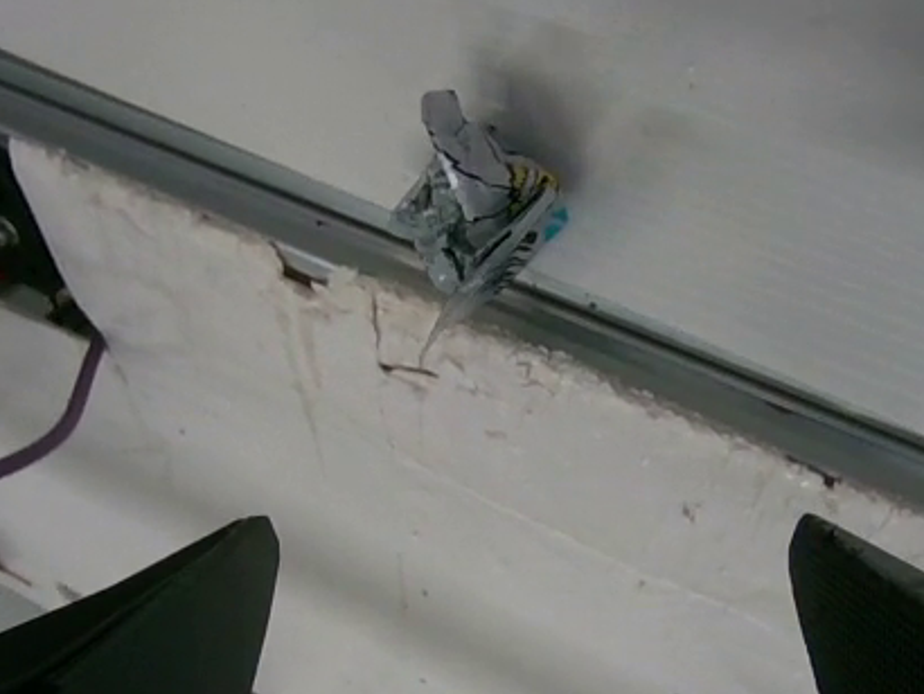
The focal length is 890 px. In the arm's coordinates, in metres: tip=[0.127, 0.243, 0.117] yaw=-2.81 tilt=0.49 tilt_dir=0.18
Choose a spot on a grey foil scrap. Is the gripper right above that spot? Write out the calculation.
Grey foil scrap: at (481, 210)
Where the gripper would land: (738, 197)
Gap right in the image ≈ -0.050 m
Gap up in the image ≈ 0.002 m
Image right, in the arm's axes = (cos(yaw), sin(yaw)) = (cos(-2.81), sin(-2.81)) = (-0.946, -0.326)
Image up, in the arm's axes = (-sin(yaw), cos(yaw)) = (0.326, -0.946)
Move = gap right × image right + gap up × image up = -0.050 × (-0.946, -0.326) + 0.002 × (0.326, -0.946) = (0.048, 0.014) m
New position = tip + move = (0.127, 0.243) + (0.048, 0.014) = (0.175, 0.257) m
Length of the move = √(0.048² + 0.014²) = 0.050 m
Lined up (within 0.02 m)? 0.050 ≥ 0.02, so no
